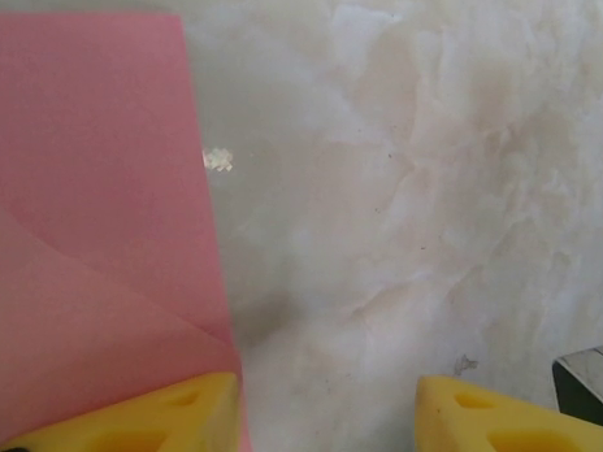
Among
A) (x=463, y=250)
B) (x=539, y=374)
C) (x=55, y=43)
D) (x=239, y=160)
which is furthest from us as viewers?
(x=539, y=374)

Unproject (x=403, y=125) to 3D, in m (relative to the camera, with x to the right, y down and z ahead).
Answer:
(0.024, -0.024, 0.120)

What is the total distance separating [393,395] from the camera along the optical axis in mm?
134

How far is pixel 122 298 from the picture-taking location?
3.23 inches

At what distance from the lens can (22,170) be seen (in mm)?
70

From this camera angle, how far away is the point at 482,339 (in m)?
0.162

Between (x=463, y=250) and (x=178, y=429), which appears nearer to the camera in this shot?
(x=178, y=429)

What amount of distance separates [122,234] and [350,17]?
0.206 feet

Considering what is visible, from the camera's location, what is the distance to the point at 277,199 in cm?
9.9

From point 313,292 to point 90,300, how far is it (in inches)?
1.83

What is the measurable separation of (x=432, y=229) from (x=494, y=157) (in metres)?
0.035

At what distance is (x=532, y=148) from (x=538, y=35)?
36mm

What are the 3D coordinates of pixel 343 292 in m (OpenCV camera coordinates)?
(0.010, 0.015, 0.115)

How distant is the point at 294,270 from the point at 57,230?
0.046 meters

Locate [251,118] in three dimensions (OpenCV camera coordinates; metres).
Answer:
(-0.009, -0.019, 0.092)

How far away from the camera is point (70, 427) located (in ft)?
0.235

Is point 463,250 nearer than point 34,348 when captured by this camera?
No

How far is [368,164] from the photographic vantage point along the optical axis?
0.375 feet

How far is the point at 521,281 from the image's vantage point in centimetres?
17.5

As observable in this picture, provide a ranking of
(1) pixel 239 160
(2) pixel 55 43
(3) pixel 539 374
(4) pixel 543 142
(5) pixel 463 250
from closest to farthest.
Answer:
(2) pixel 55 43 → (1) pixel 239 160 → (5) pixel 463 250 → (4) pixel 543 142 → (3) pixel 539 374

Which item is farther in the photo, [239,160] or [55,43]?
[239,160]

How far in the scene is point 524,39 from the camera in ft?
0.498
